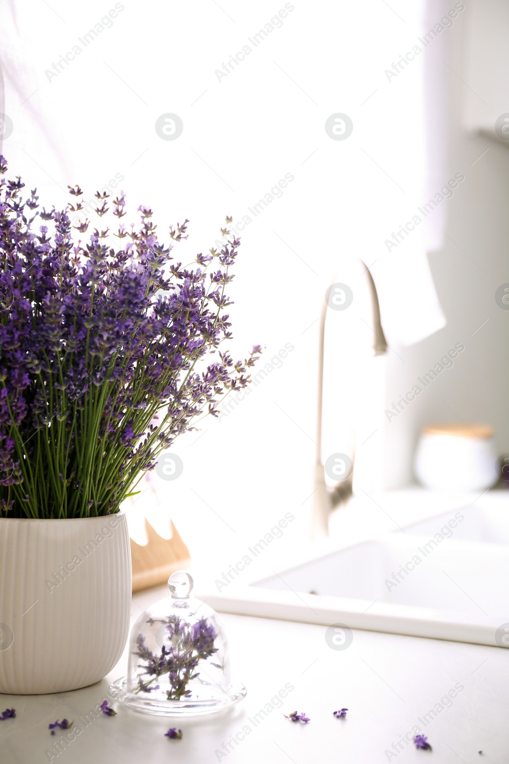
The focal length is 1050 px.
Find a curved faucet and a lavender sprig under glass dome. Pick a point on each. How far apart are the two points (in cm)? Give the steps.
Curved faucet: pixel (319, 480), depth: about 136.3 cm
Lavender sprig under glass dome: pixel (176, 655), depth: about 82.3 cm
Gap across the image: about 16.9 cm
Depth gap = 136.3 - 82.3 = 54.0 cm
Straight-line distance = sqrt(gap across the image^2 + depth gap^2) = sqrt(16.9^2 + 54.0^2) = 56.6 cm
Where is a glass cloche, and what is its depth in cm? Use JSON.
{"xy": [178, 658], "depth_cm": 82.1}
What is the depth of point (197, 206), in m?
1.30
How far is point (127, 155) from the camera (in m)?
1.21
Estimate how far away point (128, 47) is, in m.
1.23
